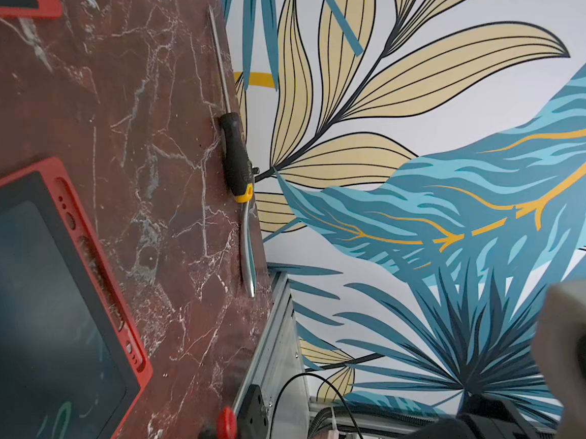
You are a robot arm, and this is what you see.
larger camera distance the point at (278, 285) or the point at (82, 438): point at (278, 285)
the point at (32, 290) distance from lens (millimetres): 133
viewer distance to the point at (346, 14) (millimetres): 437
distance camera to the point at (422, 109) (millimetres): 461
the point at (241, 305) observed depth (millimetres): 386
